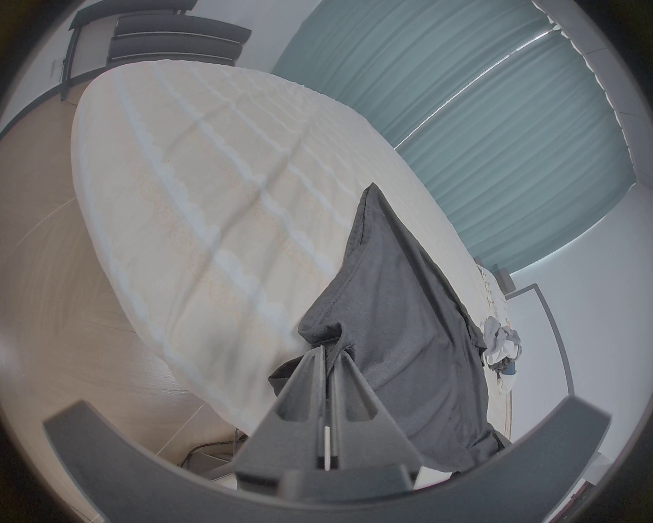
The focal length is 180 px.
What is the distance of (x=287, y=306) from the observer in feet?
0.46

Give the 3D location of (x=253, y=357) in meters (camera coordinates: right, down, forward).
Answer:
(-0.049, 0.066, 0.109)

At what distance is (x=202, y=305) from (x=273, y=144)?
0.736 ft

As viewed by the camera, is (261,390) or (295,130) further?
(295,130)

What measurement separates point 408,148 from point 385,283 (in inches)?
62.23

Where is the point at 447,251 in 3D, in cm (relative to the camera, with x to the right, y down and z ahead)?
(45.8, -3.9, 58.2)

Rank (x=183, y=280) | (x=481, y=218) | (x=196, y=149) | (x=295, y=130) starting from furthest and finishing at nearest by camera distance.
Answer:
(x=481, y=218), (x=295, y=130), (x=196, y=149), (x=183, y=280)

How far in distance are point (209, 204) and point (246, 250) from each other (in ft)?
0.17

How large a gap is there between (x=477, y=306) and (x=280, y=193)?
88.6 centimetres

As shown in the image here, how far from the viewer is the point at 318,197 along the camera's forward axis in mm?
225

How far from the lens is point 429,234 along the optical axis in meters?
0.49

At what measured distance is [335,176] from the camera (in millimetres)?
277

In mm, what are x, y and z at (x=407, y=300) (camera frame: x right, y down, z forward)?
(118, 56, 237)

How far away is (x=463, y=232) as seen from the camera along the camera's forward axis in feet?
4.68

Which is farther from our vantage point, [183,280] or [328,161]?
[328,161]

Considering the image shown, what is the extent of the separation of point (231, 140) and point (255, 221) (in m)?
0.12

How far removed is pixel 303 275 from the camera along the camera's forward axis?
0.16 meters

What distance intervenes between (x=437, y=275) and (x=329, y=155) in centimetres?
33.9

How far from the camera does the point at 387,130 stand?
1.26m

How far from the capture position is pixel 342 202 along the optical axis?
255 mm

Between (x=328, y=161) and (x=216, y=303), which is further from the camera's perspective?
(x=328, y=161)

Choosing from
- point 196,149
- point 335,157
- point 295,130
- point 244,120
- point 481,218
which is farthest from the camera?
point 481,218

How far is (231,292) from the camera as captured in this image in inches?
4.60
